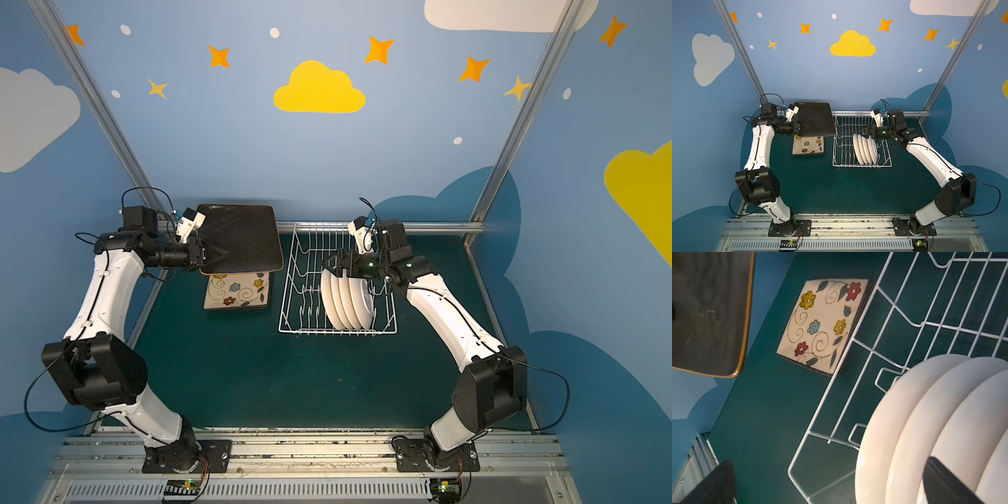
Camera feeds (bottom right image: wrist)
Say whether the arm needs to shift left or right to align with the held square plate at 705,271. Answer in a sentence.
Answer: With respect to the fingers, the held square plate at 705,271 is located on the left.
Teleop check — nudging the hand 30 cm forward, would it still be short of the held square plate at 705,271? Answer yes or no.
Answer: no
